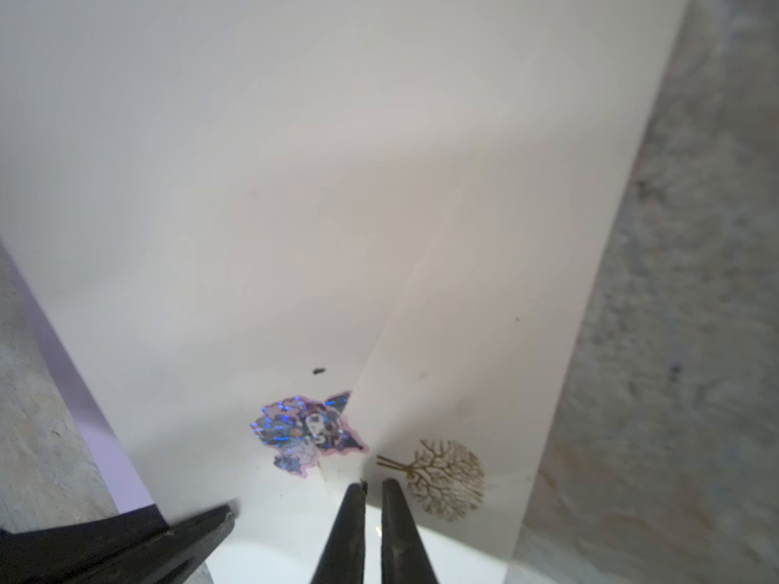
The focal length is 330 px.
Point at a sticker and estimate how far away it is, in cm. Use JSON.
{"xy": [303, 427], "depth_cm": 10.5}
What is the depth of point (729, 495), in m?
0.064
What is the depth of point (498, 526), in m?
0.087
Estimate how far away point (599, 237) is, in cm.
6.3
